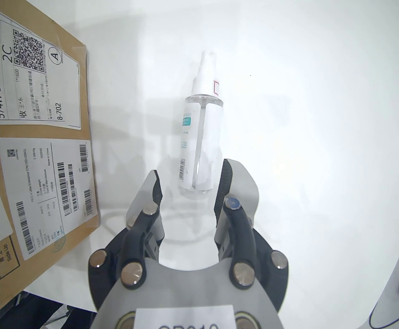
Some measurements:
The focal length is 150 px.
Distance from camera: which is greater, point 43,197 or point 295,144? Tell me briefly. Point 295,144 is farther.
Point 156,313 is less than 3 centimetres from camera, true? No
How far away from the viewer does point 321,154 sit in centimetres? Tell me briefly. Around 17.3 centimetres.
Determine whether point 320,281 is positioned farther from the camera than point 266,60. Yes
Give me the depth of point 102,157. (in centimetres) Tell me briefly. 19.6 centimetres or so.
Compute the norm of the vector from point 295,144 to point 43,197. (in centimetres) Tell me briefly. That's roughly 26.5 centimetres.
